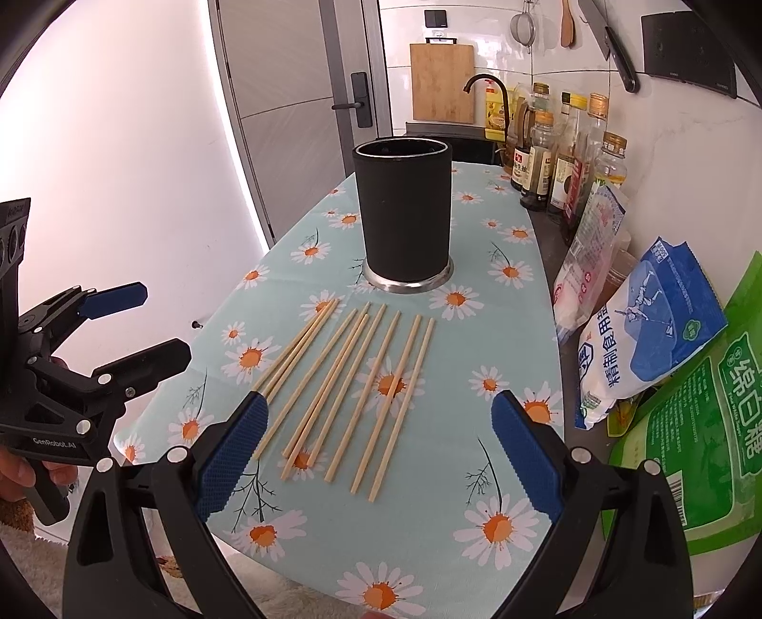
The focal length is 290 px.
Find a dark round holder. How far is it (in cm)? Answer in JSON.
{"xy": [403, 177], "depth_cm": 25.8}
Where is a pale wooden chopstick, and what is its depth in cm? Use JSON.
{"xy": [424, 344], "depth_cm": 29.0}
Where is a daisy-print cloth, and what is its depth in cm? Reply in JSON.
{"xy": [451, 532], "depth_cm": 16.6}
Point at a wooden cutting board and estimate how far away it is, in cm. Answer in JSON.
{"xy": [440, 69], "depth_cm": 83.7}
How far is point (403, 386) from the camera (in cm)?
26.2
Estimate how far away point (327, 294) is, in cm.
36.3
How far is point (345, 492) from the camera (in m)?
0.197
